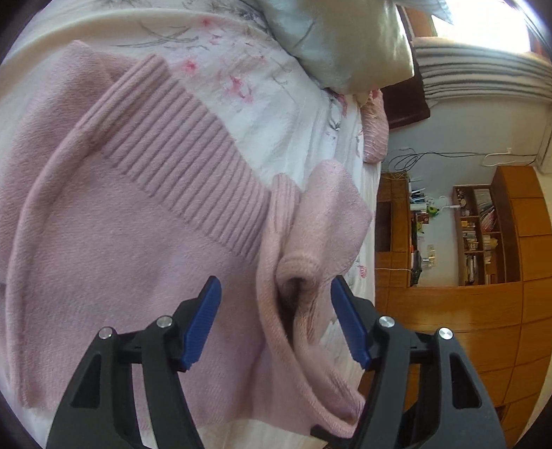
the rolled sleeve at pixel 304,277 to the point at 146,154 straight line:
0.135m.
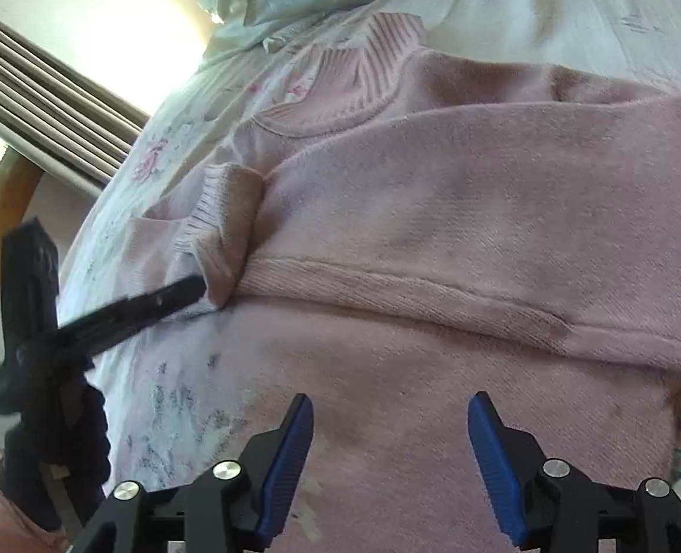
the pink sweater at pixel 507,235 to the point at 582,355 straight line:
0.072m.
